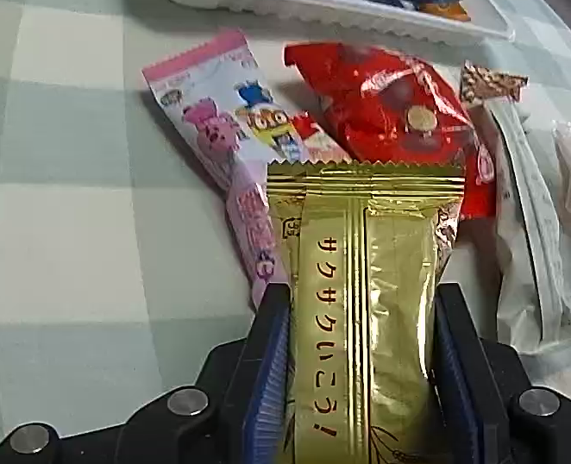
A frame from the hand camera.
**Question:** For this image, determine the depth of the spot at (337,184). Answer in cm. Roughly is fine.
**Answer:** 13 cm

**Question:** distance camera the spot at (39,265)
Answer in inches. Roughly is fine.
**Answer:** 7 in

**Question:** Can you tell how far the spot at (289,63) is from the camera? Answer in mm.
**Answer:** 245 mm

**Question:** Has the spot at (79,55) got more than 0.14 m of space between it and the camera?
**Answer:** yes

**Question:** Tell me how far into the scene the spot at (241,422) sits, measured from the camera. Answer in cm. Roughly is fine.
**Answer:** 8 cm

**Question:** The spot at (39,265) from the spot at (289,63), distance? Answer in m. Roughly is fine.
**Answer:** 0.15 m

